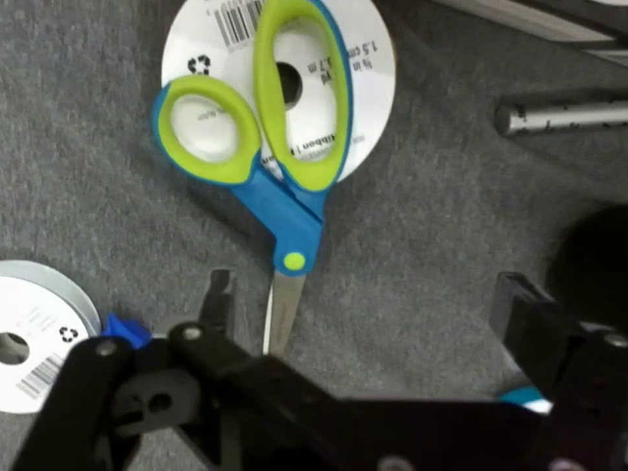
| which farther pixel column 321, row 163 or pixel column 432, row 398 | pixel column 432, row 398 |
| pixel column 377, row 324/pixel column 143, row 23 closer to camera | pixel column 143, row 23 |
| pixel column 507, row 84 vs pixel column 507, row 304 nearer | pixel column 507, row 304 |
